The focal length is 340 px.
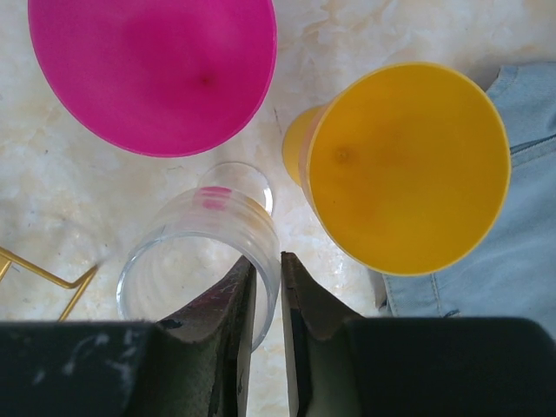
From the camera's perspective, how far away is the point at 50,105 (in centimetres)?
27.0

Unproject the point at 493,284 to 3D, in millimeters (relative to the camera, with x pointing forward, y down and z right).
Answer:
(309, 67, 197)

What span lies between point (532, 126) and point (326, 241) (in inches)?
7.32

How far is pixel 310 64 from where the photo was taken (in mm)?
276

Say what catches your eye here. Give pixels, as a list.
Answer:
- magenta glass (156, 69)
- orange glass (404, 165)
- clear wine glass (195, 252)

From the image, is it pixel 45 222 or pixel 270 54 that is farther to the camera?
pixel 45 222

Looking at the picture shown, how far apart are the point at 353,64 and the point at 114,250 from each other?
0.852 ft

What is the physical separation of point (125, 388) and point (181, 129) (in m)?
0.146

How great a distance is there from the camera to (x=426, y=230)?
163 millimetres

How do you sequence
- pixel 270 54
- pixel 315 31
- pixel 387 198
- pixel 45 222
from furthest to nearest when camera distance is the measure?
pixel 45 222 > pixel 315 31 > pixel 387 198 > pixel 270 54

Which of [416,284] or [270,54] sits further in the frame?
[416,284]

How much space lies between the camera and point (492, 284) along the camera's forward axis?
309 millimetres

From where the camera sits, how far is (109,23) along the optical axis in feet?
0.482

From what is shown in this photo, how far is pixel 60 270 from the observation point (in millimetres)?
301

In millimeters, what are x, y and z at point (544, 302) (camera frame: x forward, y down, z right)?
(317, 86, 251)

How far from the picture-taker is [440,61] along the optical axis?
28.2cm

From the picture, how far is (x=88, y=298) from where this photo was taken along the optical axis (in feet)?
1.014

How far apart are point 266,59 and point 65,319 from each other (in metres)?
0.311
